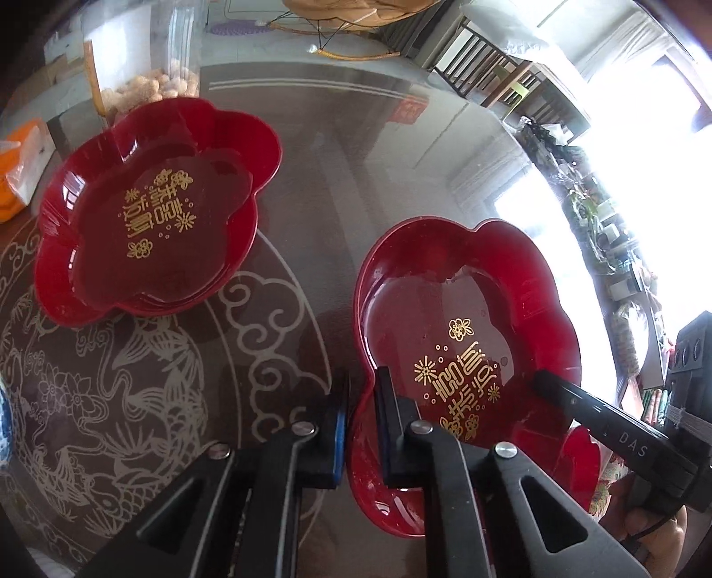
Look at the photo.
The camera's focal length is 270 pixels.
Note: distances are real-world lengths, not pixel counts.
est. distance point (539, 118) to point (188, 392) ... 133 inches.
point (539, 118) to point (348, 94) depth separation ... 66 inches.
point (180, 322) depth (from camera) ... 5 inches.
